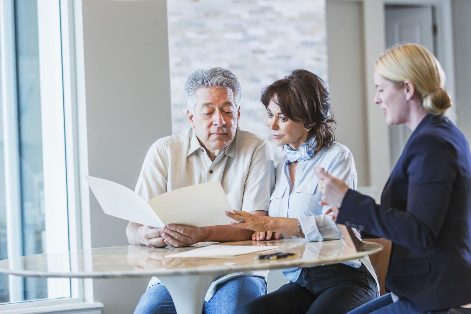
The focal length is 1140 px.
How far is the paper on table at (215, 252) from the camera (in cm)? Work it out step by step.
Opposite edges: (166, 257), (278, 247)
True size ≈ 28.9 cm
Apparent size = √((278 - 166)² + (257 - 247)²) = 112 px
Distance = focal length × true size / apparent size = 1140 × 28.9 / 112 = 294.2 cm
